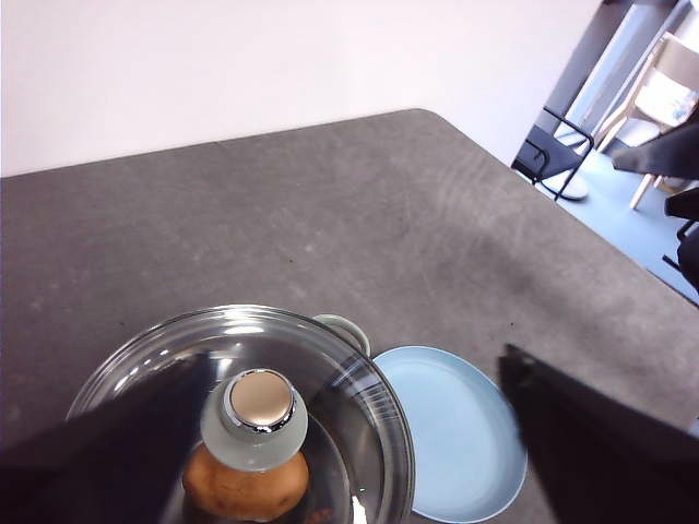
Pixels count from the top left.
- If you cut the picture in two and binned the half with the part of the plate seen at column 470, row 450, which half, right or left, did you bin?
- right
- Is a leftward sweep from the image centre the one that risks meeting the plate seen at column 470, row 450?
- no
